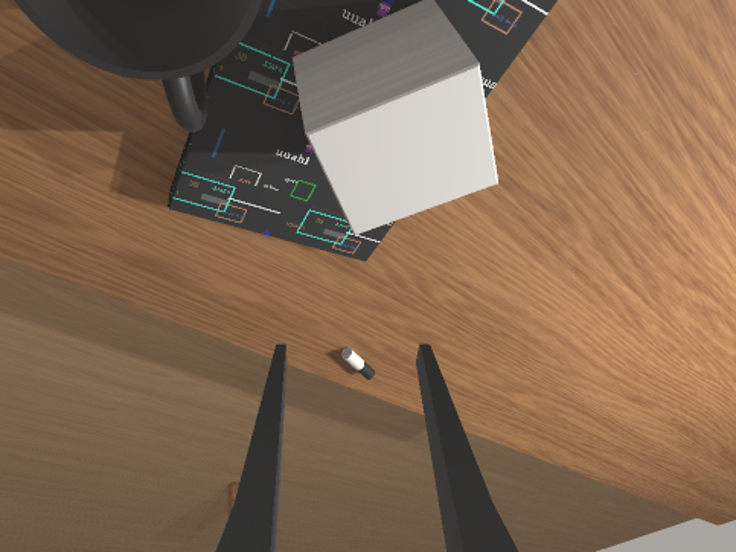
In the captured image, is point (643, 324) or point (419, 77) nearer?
point (419, 77)

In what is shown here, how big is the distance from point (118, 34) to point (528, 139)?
23.0 centimetres

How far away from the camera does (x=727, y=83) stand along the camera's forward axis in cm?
31.0

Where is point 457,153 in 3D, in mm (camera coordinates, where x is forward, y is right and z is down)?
(206, 35, -49)

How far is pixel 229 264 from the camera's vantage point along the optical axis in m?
0.344

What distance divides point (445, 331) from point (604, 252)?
0.450ft

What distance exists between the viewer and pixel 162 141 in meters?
0.267

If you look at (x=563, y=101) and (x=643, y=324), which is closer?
(x=563, y=101)

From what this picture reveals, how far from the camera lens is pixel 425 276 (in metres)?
0.389

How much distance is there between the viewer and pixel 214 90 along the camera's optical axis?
0.234 metres

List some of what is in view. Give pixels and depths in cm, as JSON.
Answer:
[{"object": "box", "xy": [396, 116], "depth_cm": 18.9}, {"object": "battery", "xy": [358, 363], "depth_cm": 44.4}]

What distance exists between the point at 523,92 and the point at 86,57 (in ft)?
0.726

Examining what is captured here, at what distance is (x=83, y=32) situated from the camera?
0.523ft

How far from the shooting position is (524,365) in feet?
1.686

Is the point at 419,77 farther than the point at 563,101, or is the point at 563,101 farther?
the point at 563,101

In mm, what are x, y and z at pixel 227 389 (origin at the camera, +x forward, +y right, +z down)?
(1616, -449, 362)

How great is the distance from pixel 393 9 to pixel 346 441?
1968 millimetres

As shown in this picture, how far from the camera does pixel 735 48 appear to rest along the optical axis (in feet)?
0.962
